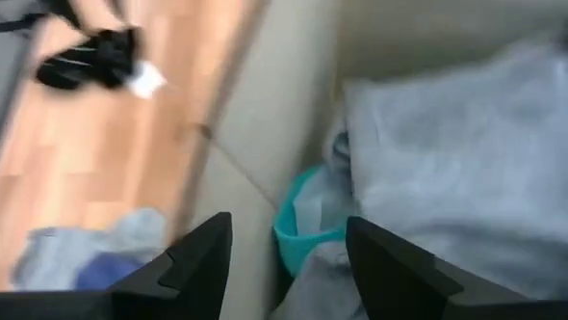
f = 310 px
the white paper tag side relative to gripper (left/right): left
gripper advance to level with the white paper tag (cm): 29.8
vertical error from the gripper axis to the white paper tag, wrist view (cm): up 2.9
